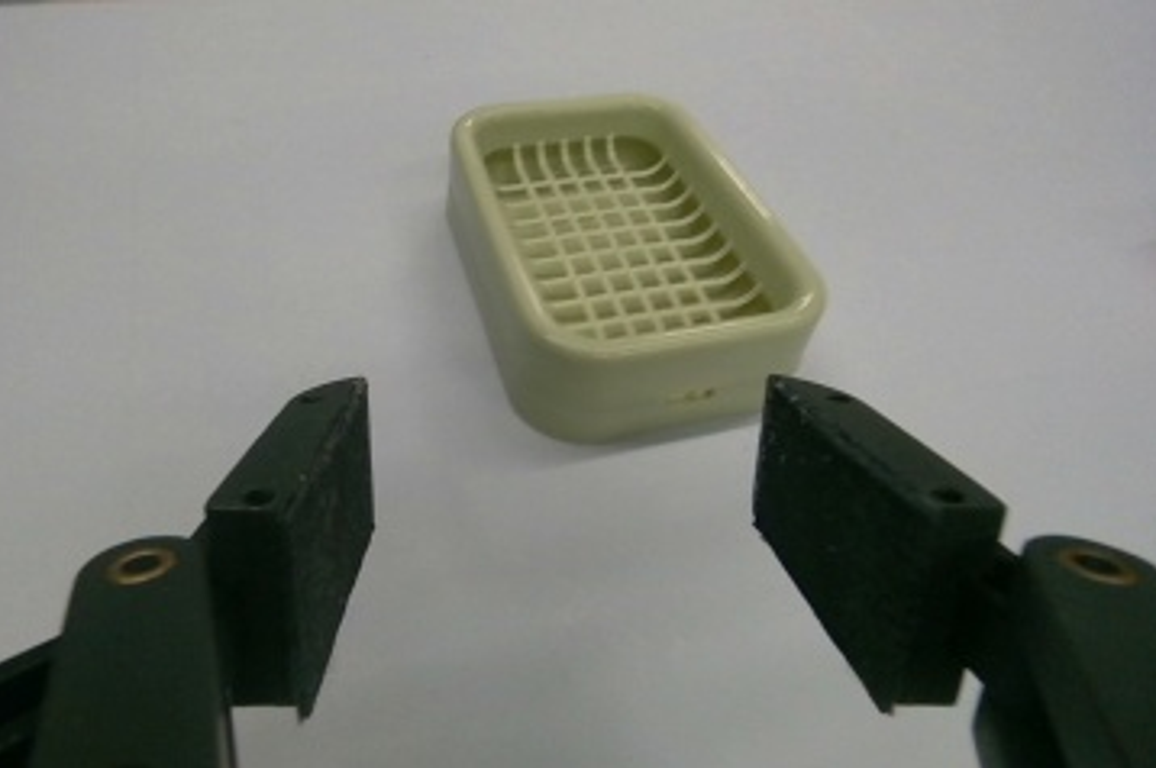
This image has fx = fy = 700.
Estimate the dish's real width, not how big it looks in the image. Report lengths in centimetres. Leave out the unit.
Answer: 9.1
